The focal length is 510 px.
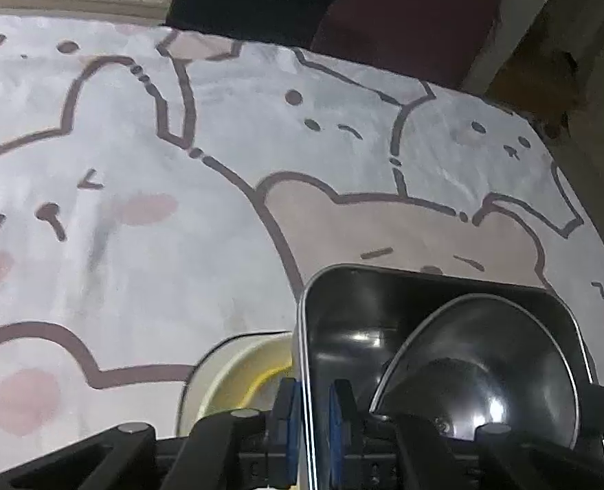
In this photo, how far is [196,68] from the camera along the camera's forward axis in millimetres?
527

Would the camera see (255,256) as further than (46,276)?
Yes

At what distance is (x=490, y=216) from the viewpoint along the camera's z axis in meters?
0.543

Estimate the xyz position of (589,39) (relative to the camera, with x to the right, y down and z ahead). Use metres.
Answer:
(1.752, -1.294, 2.624)

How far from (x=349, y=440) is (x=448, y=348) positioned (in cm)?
9.5

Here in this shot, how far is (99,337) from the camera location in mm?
313

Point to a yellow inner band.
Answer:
(242, 381)

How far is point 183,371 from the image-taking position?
0.320m

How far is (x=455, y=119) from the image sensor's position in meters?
0.656

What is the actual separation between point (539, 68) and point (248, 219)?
2.809 m

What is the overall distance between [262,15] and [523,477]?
1.260 meters

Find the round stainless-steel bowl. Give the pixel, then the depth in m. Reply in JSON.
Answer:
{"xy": [484, 375], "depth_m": 0.190}

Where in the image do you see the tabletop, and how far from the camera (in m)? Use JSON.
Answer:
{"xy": [44, 154], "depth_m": 0.391}

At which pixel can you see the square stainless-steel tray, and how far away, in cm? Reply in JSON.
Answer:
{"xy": [359, 322], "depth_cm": 18.3}

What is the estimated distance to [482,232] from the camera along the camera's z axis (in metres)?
0.518

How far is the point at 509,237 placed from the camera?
1.739ft

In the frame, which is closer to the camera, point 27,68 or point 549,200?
point 27,68

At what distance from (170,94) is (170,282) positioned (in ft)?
0.732

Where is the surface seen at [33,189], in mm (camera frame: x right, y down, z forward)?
(-212, -46, 365)

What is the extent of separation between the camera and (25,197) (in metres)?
0.359

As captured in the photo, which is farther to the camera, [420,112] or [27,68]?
[420,112]
